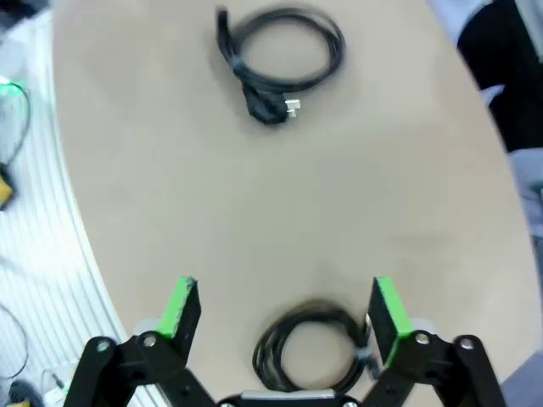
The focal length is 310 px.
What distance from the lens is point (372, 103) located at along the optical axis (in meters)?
0.362

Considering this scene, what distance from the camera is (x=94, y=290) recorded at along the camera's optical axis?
1.571 feet

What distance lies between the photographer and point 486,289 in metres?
0.354

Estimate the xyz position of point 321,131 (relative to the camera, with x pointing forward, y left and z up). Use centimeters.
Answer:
(35.8, -5.8, 9.5)

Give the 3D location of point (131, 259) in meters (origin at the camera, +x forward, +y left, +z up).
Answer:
(0.342, 0.172, -0.060)

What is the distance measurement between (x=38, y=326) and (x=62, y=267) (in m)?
0.158

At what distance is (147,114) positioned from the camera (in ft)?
1.156

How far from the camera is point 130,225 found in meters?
0.345

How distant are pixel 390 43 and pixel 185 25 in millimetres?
290

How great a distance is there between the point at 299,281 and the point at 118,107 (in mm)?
320

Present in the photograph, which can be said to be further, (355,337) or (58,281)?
(58,281)

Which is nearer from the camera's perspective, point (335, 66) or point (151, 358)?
point (151, 358)

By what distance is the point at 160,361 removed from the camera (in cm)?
8.3

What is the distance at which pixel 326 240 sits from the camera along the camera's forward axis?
35.1cm

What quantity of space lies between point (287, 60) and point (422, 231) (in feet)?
0.909

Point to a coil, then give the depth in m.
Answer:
(280, 59), 0.361 m

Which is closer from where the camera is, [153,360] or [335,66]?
[153,360]

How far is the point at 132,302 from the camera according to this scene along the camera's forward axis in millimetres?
339
